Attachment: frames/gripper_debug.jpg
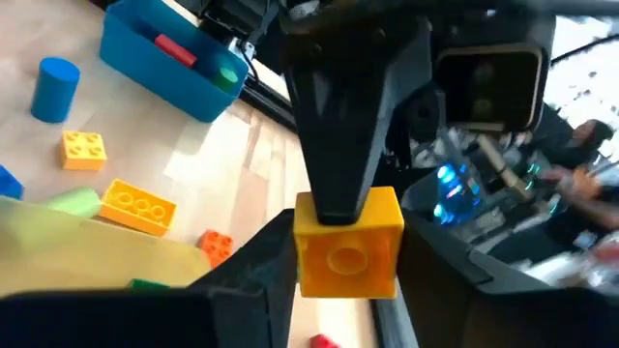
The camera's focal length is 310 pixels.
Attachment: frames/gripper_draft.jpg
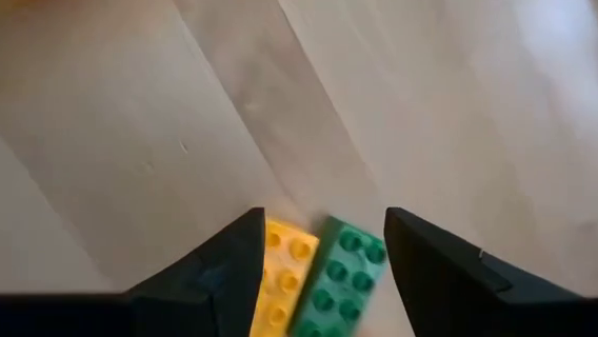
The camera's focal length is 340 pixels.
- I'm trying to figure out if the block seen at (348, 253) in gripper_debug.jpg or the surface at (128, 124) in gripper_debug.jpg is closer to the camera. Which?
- the block seen at (348, 253) in gripper_debug.jpg
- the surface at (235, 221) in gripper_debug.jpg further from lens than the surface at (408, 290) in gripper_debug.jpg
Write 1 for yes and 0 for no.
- 1
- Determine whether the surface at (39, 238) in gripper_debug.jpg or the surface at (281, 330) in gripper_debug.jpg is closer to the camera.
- the surface at (281, 330) in gripper_debug.jpg
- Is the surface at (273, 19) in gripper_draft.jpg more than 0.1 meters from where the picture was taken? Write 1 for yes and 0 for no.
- 1
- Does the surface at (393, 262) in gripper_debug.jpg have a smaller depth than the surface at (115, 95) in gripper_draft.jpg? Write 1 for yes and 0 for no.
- 1
